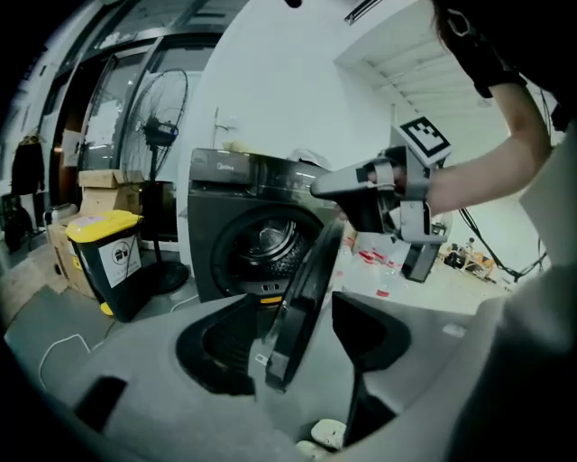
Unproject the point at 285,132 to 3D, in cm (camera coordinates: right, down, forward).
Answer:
(-5.5, -83.3, 102.6)

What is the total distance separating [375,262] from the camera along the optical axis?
0.827 meters

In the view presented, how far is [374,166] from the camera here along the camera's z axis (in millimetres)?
146

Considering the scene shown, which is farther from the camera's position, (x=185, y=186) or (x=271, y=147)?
(x=271, y=147)

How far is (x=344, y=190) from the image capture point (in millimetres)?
168

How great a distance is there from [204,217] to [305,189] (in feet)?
1.062

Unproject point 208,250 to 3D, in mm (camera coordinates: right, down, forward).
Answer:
(-263, 68, 390)

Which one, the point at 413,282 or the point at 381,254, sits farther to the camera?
the point at 413,282

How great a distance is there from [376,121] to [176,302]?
272.2 cm

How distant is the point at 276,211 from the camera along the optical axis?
0.428 meters

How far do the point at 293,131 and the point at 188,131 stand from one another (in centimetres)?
85.3

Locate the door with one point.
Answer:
(306, 290)

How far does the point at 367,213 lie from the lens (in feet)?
0.614

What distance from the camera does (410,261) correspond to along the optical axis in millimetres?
1832

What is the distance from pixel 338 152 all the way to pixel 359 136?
388mm

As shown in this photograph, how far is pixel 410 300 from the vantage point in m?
1.247

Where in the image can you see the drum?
(266,243)

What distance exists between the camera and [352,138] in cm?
125.6

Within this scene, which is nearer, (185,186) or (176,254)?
(185,186)
